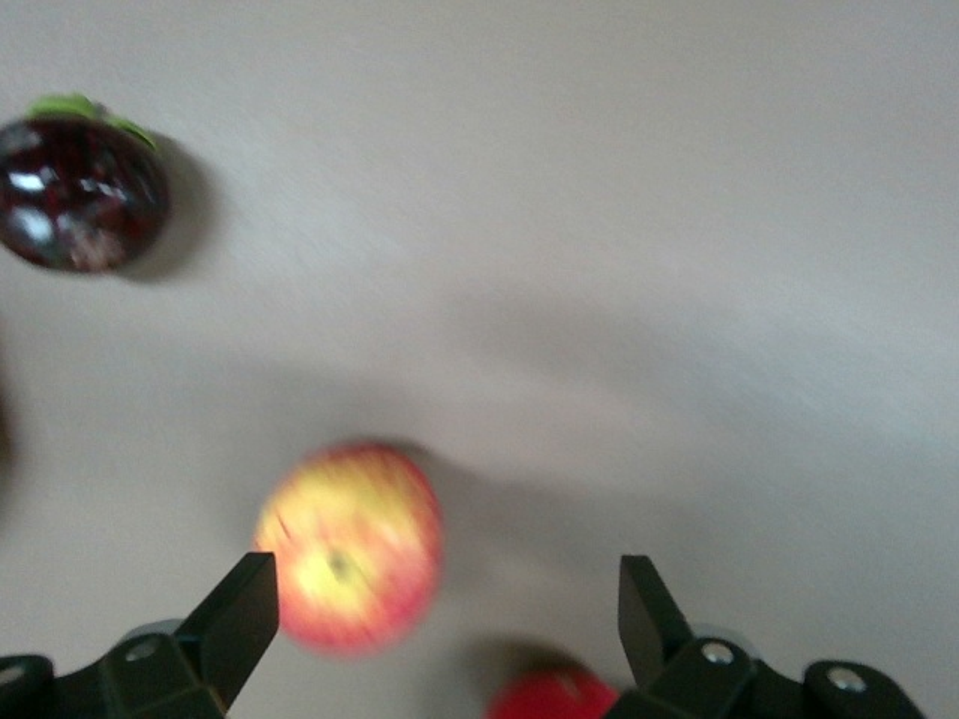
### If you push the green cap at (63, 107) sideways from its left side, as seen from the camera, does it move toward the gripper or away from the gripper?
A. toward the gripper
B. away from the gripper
A.

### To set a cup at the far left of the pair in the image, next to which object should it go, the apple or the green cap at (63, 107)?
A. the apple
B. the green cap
B.

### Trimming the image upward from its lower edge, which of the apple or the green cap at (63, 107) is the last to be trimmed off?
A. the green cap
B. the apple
A.

